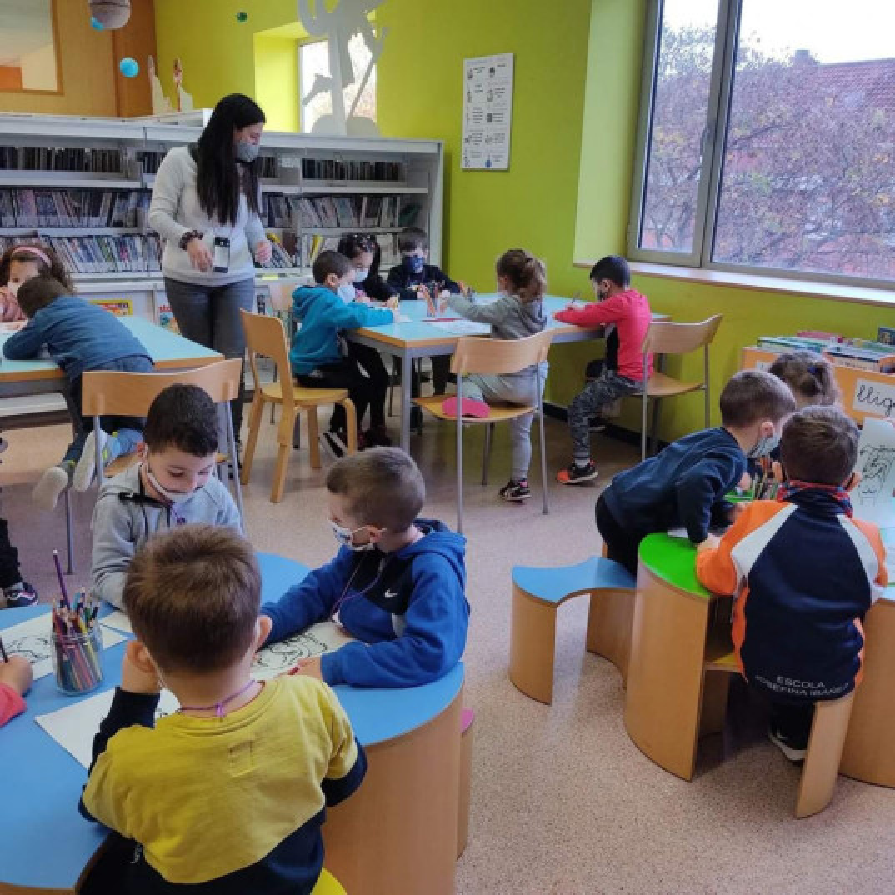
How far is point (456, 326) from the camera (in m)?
3.90
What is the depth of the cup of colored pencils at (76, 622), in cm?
133.6
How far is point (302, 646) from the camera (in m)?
1.52
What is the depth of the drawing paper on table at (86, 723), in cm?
127.1
